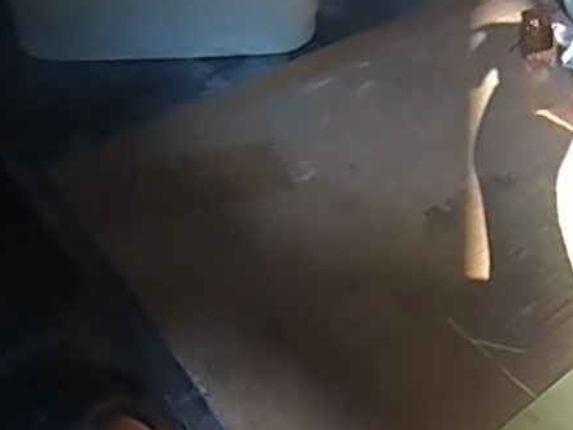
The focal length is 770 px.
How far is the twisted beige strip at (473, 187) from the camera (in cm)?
47.9
